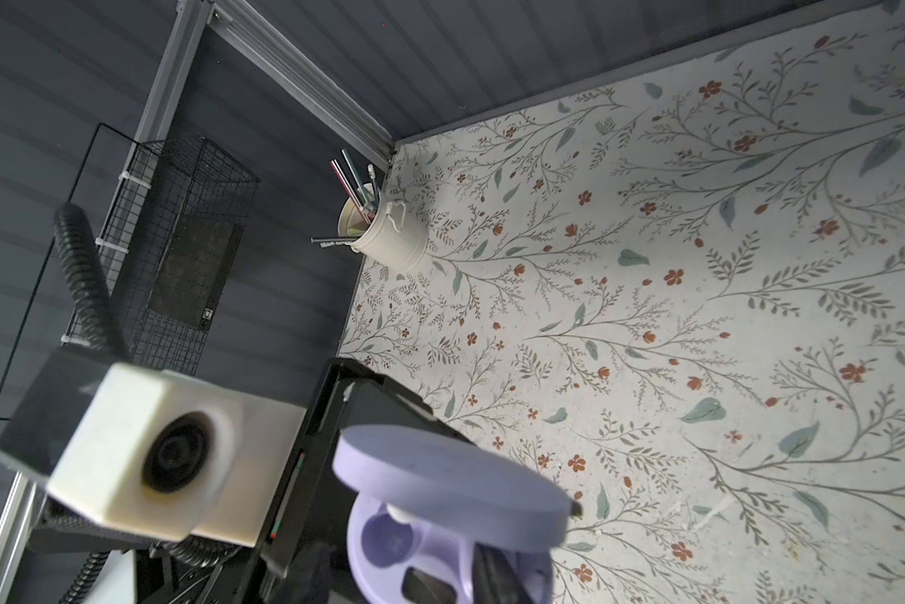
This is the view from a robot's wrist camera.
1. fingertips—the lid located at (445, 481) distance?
1.1 inches
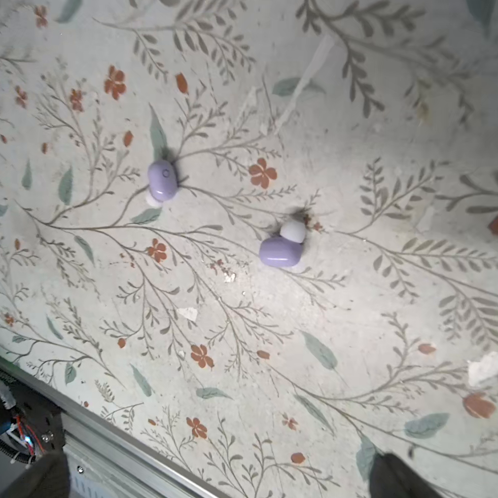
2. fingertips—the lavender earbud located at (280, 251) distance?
4.0 inches
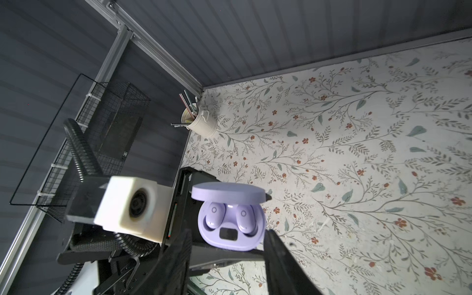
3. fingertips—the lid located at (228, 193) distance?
1.1 inches
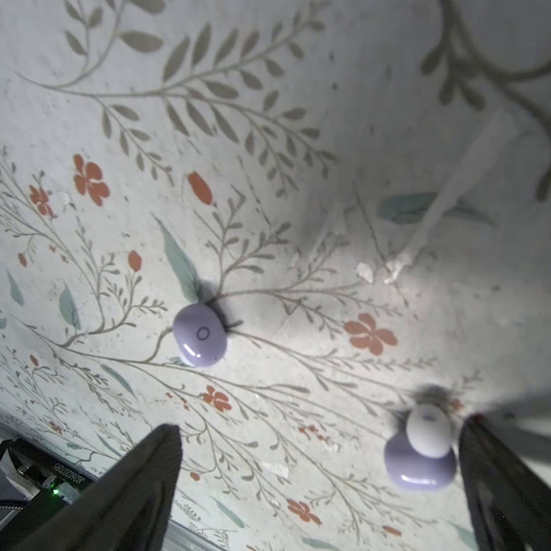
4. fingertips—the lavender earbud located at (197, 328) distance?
2.1 inches
